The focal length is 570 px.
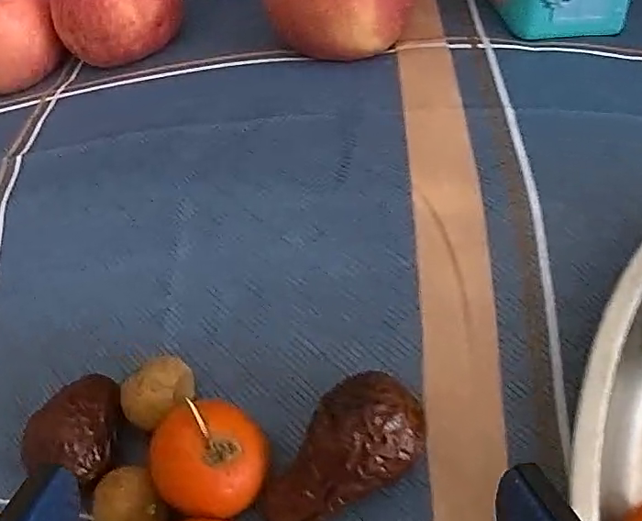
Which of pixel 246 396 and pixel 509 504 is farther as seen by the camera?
pixel 246 396

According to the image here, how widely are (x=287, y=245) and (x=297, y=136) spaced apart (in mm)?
55

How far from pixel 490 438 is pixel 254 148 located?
0.147 meters

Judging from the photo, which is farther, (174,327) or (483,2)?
(483,2)

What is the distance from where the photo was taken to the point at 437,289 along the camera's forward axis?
186mm

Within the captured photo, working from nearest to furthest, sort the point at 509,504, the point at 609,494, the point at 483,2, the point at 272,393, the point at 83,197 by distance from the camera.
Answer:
1. the point at 509,504
2. the point at 609,494
3. the point at 272,393
4. the point at 83,197
5. the point at 483,2

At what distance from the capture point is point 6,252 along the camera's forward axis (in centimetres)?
22.8

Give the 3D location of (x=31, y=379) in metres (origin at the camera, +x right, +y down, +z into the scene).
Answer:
(-0.111, 0.044, 0.193)

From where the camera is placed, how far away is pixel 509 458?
157 mm

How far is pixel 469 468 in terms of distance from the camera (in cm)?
15.7

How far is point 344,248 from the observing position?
199 mm

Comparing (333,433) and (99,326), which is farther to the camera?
(99,326)

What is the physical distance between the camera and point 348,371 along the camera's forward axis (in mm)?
178

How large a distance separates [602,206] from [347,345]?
10.9cm

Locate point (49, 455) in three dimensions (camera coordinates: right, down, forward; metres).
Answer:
(-0.084, 0.059, 0.152)

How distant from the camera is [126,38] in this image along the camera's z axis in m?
0.268

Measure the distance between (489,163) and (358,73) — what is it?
3.15 inches

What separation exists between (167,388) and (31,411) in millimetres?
66

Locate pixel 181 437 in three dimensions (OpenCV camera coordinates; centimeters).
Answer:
(-3.8, 4.8, 14.6)

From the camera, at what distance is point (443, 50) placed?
0.834ft

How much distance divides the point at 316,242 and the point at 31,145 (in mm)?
170

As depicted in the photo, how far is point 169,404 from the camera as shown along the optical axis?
16.4cm

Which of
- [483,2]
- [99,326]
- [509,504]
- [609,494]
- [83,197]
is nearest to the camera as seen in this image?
[509,504]
